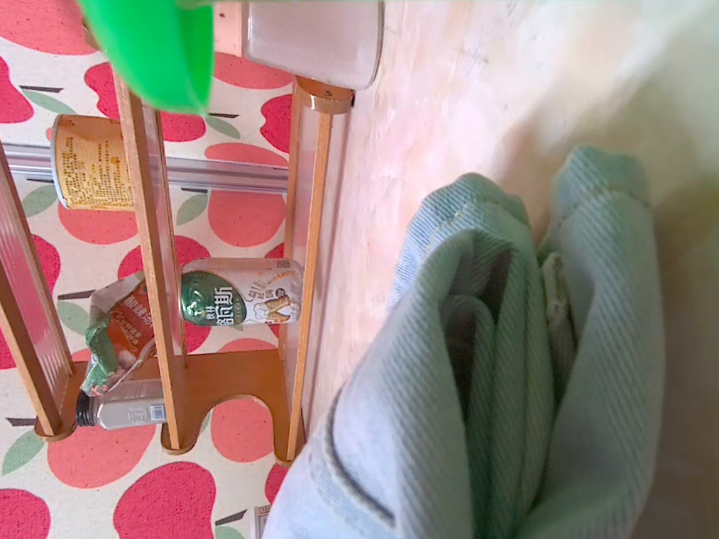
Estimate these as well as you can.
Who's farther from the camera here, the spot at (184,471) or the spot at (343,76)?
the spot at (184,471)
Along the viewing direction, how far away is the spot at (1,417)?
78.1 centimeters
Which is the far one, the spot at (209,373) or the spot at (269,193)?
the spot at (269,193)
